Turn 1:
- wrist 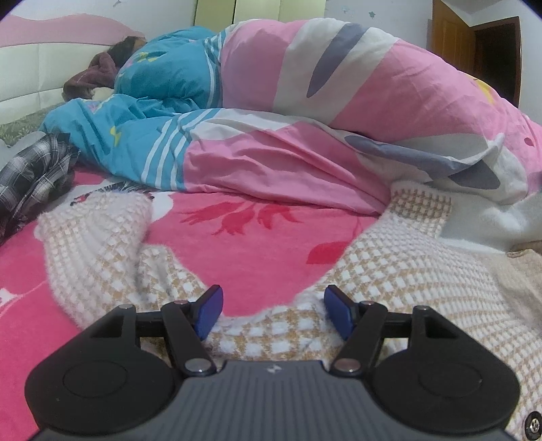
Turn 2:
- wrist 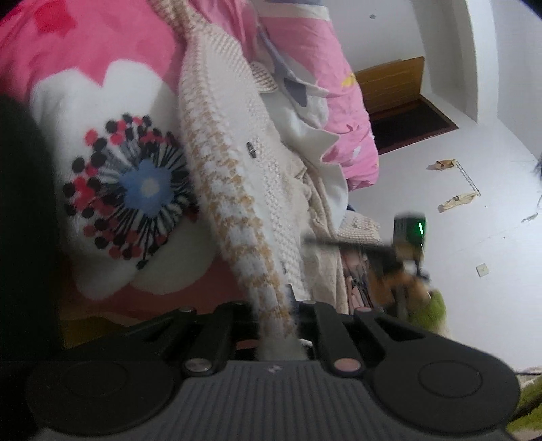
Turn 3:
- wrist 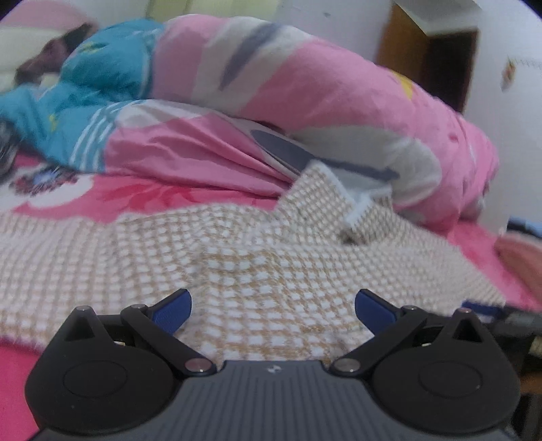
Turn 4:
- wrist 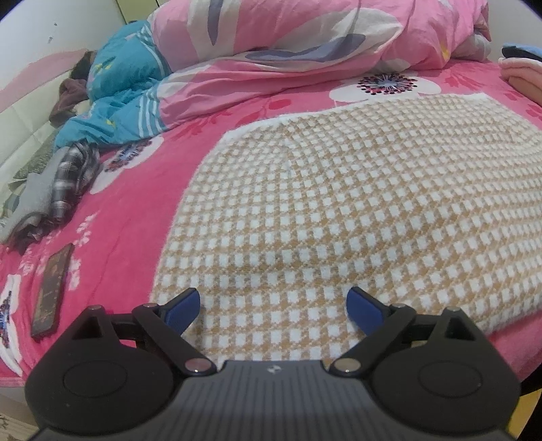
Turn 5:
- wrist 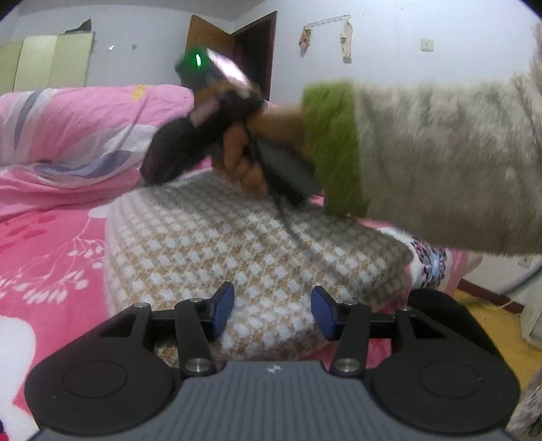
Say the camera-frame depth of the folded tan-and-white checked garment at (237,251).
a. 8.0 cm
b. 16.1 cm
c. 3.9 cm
b

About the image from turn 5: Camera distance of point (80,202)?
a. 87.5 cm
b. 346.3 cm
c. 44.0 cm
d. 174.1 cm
c

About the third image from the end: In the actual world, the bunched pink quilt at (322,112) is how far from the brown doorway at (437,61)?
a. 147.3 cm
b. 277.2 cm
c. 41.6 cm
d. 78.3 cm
b

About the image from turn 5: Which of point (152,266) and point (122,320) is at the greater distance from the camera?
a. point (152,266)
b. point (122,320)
a

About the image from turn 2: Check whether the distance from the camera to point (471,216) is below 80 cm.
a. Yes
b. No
b

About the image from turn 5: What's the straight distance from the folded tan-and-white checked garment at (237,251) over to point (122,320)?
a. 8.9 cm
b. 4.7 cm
a

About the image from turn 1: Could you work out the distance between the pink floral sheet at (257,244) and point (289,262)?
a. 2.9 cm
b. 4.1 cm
b

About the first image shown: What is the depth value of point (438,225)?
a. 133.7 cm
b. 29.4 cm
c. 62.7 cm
b

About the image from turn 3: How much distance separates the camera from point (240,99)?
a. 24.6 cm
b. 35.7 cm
b

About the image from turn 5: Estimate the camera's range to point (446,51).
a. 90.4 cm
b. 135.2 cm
a

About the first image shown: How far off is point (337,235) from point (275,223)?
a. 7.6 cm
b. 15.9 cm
a

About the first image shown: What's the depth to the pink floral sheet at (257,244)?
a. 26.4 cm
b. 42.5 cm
a

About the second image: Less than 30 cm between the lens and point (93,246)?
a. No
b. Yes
b

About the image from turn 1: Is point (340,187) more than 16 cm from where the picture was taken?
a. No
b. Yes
b

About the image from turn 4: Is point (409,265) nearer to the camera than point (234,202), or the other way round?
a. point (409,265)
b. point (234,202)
a

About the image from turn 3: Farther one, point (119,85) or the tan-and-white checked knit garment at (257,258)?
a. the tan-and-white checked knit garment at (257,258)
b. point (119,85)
b

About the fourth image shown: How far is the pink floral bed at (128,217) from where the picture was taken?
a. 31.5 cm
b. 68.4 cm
a

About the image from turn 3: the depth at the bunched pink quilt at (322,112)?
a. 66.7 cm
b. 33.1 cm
b

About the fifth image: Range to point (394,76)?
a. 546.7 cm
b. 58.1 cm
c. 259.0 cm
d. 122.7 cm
d

